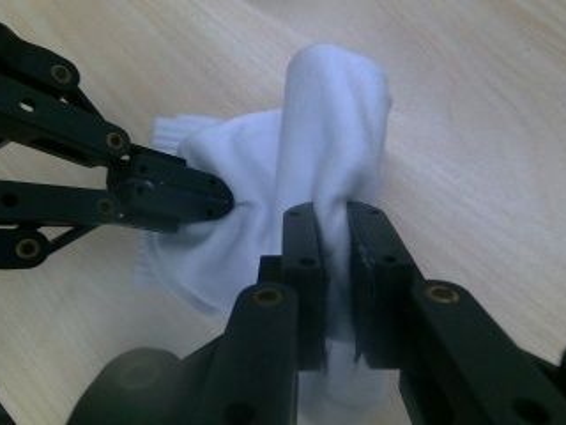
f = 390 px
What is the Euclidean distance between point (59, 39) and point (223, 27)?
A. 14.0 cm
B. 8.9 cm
B. 8.9 cm
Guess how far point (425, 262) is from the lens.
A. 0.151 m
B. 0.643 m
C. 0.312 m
A. 0.151 m
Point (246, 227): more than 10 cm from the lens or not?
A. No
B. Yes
B. Yes
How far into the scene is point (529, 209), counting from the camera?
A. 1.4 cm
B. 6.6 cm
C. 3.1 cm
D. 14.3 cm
D. 14.3 cm
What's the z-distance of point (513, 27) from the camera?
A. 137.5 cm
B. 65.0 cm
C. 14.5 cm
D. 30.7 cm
C. 14.5 cm
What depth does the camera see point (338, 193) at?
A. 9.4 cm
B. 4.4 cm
A. 9.4 cm
